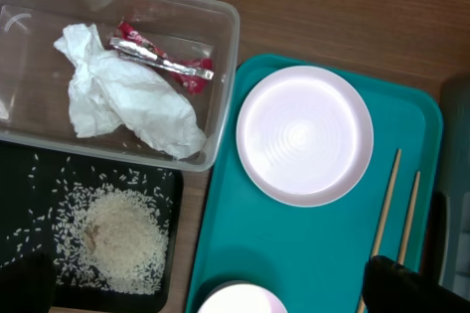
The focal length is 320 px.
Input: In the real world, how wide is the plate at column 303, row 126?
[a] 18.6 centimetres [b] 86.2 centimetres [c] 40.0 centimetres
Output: a
